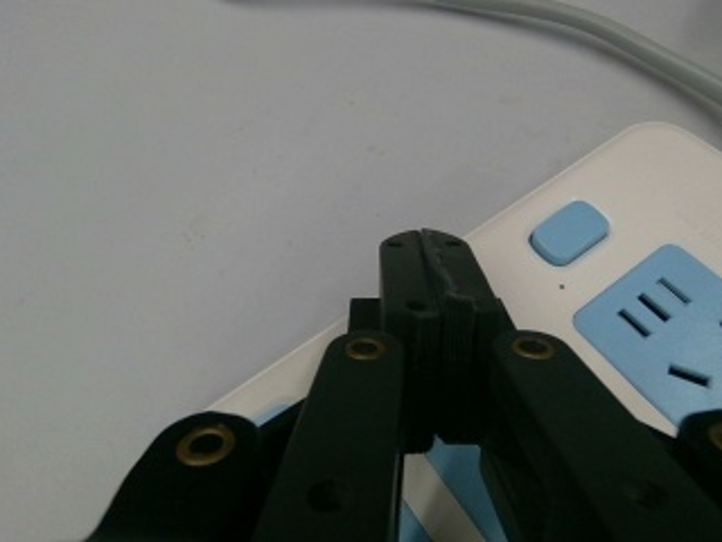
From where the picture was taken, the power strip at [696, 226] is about 108 millimetres away.
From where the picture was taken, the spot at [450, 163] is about 162 millimetres away.
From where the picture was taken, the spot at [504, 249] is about 110 millimetres away.
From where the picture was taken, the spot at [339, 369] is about 68 millimetres away.
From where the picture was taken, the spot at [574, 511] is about 49 millimetres away.
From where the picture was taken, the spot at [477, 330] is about 77 millimetres away.
